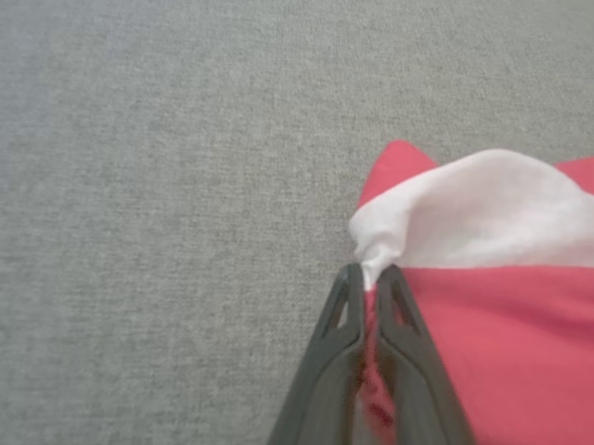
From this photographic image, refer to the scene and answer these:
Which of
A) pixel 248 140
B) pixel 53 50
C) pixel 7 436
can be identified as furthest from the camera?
pixel 53 50

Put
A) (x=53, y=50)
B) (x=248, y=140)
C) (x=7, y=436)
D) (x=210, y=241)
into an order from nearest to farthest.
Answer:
(x=7, y=436) < (x=210, y=241) < (x=248, y=140) < (x=53, y=50)

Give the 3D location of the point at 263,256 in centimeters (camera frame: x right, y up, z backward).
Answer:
(-1.0, -1.0, -12.2)

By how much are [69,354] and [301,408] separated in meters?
0.070

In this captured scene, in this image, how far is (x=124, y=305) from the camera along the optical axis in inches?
4.46

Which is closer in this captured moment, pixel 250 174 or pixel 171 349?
pixel 171 349

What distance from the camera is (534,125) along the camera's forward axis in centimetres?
16.2

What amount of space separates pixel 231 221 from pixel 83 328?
47 mm

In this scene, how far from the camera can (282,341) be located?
0.358 feet

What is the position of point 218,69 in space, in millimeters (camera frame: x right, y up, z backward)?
(-29, 59, -165)

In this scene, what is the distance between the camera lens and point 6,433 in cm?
9.8

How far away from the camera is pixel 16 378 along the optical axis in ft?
0.340

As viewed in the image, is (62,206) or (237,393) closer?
(237,393)

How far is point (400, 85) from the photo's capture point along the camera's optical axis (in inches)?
6.63

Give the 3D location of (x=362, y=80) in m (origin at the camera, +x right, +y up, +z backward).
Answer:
(0.027, 0.059, -0.167)

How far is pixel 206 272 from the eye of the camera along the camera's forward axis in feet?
0.390

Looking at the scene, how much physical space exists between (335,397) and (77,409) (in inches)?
2.71

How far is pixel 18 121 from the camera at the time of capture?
0.478 ft

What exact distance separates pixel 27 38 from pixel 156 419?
152 mm

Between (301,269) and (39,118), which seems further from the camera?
(39,118)

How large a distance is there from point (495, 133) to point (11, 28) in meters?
0.194

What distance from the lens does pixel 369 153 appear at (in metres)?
0.145

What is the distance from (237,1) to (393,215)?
14.4 centimetres
